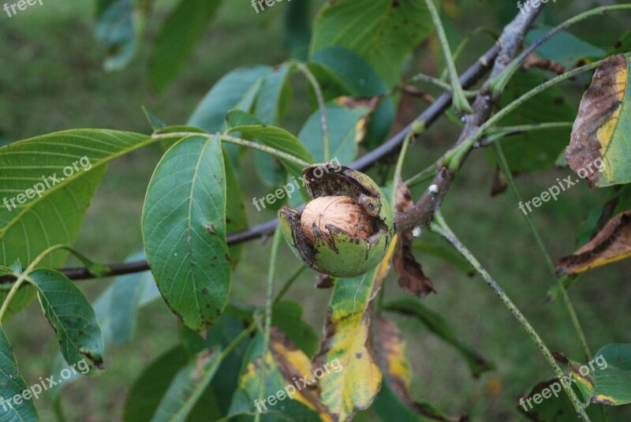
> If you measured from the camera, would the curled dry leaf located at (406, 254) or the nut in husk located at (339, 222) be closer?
The nut in husk.
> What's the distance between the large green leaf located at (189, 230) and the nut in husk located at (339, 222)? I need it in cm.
Approximately 9.8cm.
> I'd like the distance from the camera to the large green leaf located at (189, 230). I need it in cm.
Approximately 45.4cm.
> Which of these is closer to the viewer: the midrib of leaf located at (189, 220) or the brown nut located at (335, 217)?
The brown nut.
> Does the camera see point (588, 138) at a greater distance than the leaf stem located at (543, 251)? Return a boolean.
False
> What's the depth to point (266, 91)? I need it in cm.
Approximately 62.4cm.
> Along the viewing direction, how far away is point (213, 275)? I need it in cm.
Approximately 45.7cm.
